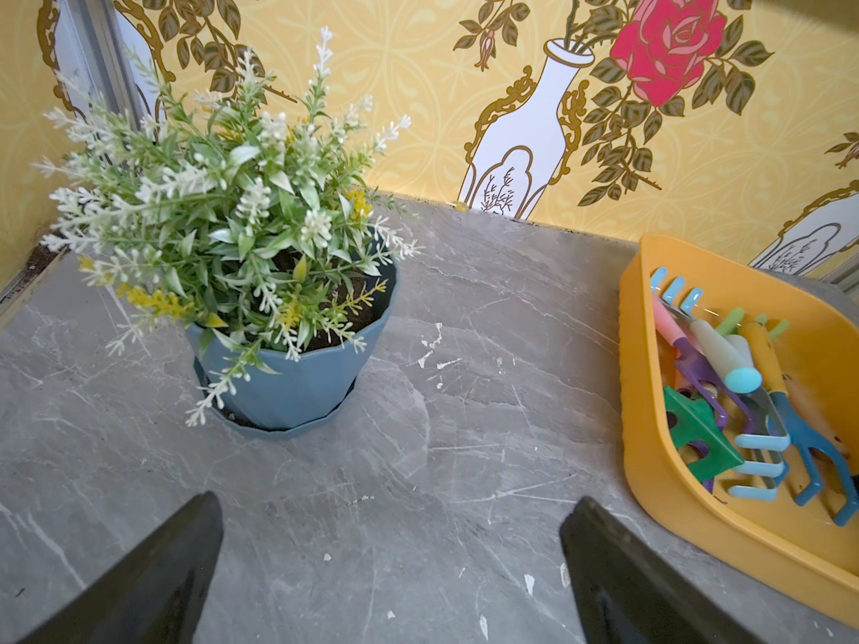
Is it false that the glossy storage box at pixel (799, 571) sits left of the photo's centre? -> Yes
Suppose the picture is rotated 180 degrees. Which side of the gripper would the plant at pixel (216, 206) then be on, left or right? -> Right
